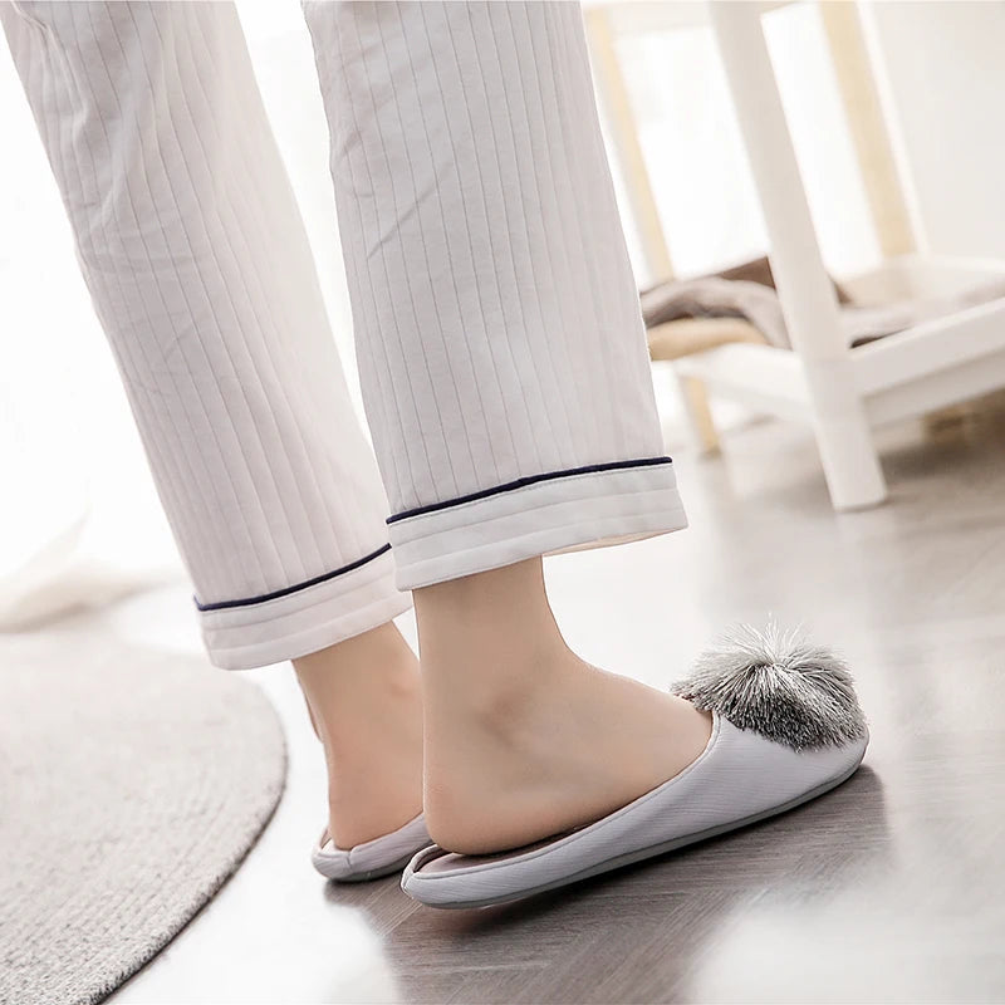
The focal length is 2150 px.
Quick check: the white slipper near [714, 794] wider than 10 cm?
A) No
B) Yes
A)
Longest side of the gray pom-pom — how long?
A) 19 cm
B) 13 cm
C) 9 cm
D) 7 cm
C)
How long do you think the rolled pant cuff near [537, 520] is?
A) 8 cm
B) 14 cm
B)
